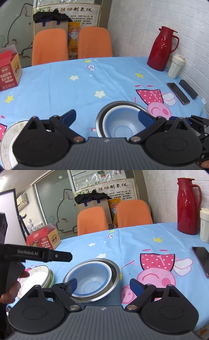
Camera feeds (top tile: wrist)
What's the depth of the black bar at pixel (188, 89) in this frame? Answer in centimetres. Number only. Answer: 41.5
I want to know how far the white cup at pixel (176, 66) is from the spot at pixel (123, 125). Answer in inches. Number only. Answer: 19.0
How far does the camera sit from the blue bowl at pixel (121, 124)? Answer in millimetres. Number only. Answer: 243
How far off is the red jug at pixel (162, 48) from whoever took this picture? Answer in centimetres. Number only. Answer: 49.4
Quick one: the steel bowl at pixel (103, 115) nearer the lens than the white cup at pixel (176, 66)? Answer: yes
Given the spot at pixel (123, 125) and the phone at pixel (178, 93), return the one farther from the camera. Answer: phone at pixel (178, 93)
